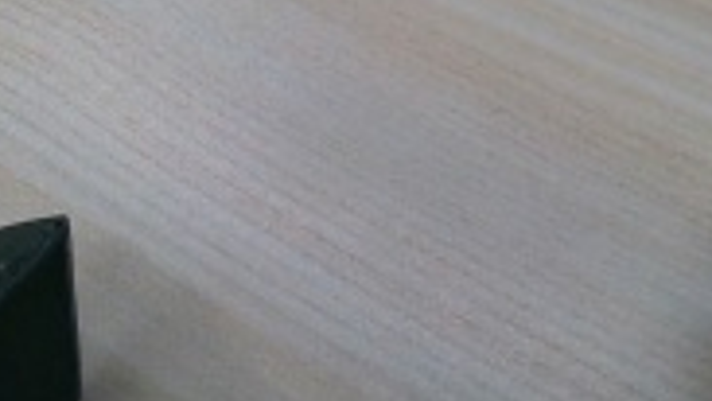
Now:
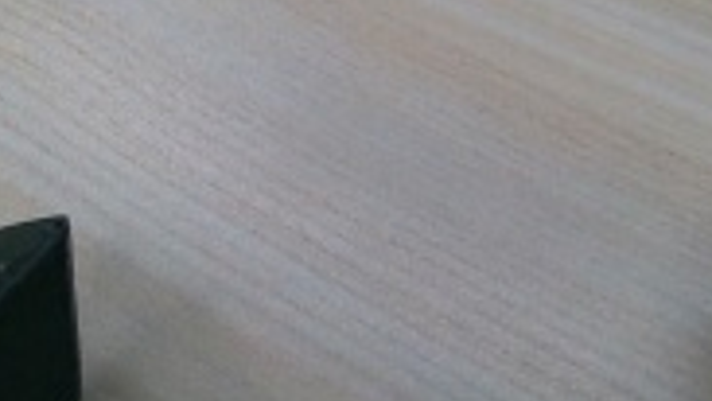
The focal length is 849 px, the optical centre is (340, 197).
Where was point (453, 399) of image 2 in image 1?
[466, 399]
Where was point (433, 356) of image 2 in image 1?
[447, 356]
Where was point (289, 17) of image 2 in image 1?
[305, 16]
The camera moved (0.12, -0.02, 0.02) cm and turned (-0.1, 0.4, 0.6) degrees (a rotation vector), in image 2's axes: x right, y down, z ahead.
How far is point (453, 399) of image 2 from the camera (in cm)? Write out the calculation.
In image 1: (466, 399)
Lens distortion: small
Corrected for the turn = (466, 399) rotated by (0.1, -0.4, -0.6) degrees = (462, 396)
Parallax in x = 462 − 453 = 9 px, too small to triangulate
Depth ≈ 10.2 cm
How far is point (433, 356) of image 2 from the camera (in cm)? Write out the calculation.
In image 1: (447, 356)
Lens distortion: small
Corrected for the turn = (447, 356) rotated by (0.1, -0.4, -0.6) degrees = (443, 353)
Parallax in x = 443 − 433 = 10 px
Pixels from centre = 443 − 340 = 103 px
Depth = (focal length × move right − pixels from centre × move ahead) ÷ parallax = (849 × 0.12 − 103 × 0.02) ÷ 10 = (101.88 − 2.06) ÷ 10 = 99.82 ÷ 10 = 10.0 cm
